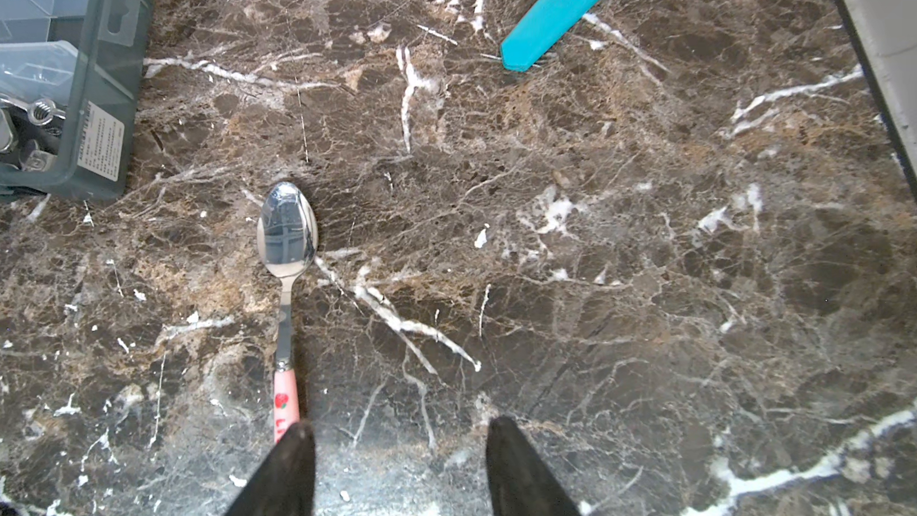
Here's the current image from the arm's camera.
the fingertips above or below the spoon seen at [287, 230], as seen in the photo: below
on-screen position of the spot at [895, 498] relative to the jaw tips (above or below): below
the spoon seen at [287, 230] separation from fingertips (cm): 13.9
